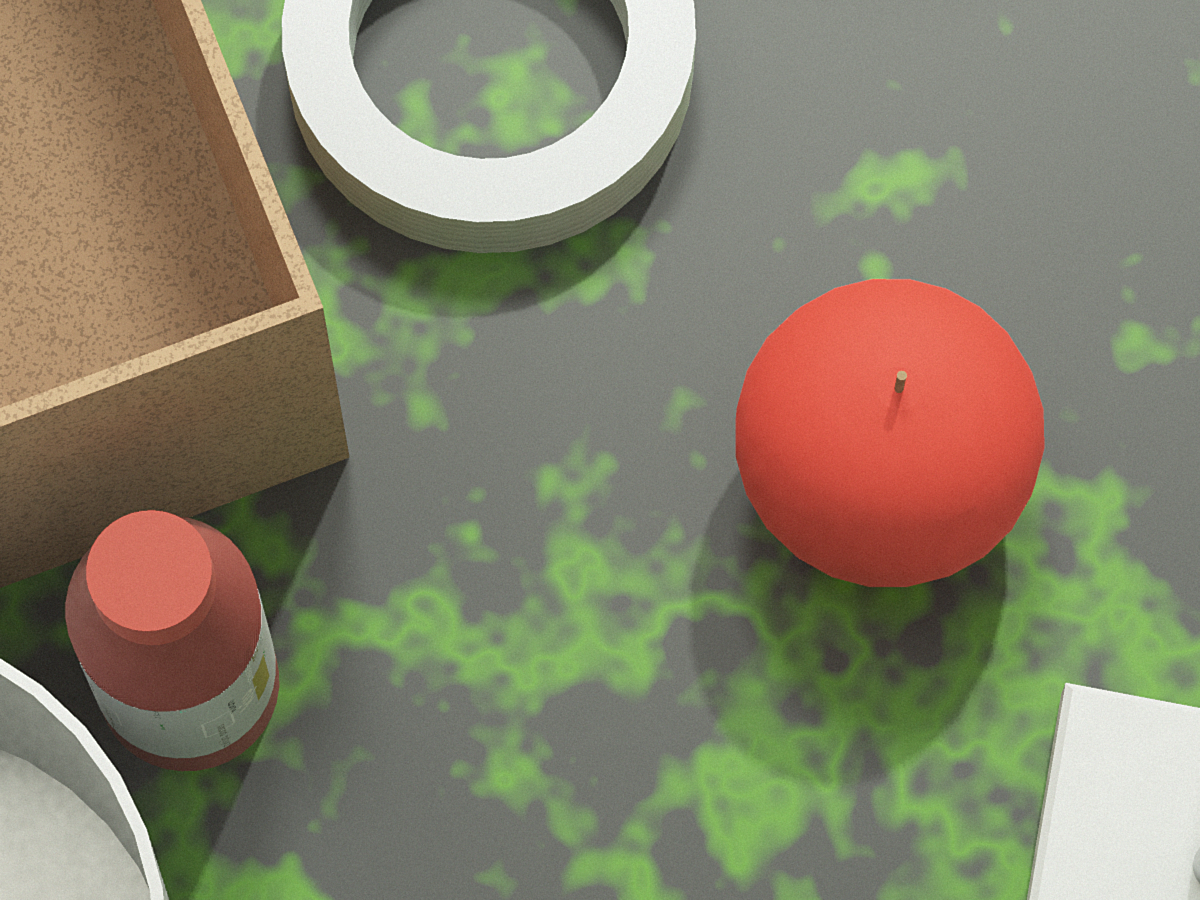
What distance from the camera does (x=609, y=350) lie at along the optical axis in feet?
3.774

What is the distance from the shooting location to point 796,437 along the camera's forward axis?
3.525 ft

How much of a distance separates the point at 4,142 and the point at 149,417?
0.479 ft

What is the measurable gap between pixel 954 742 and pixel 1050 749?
25 mm

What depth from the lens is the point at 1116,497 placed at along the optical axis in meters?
1.138

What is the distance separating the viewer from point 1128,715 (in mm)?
1105

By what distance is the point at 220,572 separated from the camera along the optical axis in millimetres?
1038

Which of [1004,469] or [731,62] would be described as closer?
[1004,469]

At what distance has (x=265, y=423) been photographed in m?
1.089

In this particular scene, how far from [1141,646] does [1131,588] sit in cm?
1.6

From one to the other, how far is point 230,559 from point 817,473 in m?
0.149

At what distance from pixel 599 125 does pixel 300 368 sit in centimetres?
13.0

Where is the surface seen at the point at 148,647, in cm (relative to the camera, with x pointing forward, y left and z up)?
(103.0, 10.9, -4.8)

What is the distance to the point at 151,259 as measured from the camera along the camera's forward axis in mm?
1155

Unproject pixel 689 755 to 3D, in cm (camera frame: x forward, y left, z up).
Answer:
(111.6, -2.3, -8.0)

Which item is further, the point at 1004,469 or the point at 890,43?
the point at 890,43

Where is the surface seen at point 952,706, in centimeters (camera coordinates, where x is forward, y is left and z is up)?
(112.1, -9.3, -6.7)

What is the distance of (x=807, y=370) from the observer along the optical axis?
107.7 cm

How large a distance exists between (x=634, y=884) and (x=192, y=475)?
156 millimetres

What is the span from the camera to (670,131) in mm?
1154
